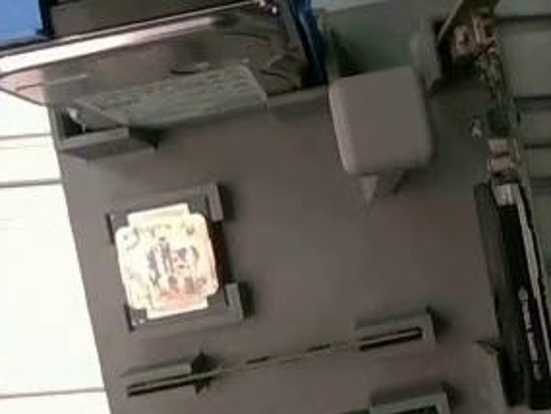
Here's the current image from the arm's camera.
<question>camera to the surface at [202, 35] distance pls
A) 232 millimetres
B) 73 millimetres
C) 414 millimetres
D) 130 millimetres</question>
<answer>A</answer>
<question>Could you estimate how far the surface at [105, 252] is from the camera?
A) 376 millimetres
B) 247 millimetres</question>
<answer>A</answer>
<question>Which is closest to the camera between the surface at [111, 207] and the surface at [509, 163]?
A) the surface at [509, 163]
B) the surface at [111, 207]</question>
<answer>A</answer>
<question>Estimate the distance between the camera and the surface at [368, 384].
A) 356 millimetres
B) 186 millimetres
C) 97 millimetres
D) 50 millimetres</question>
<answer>A</answer>
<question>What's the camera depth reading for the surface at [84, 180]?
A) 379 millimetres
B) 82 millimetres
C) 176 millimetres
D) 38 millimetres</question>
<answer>A</answer>
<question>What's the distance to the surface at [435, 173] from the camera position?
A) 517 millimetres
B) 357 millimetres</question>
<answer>B</answer>
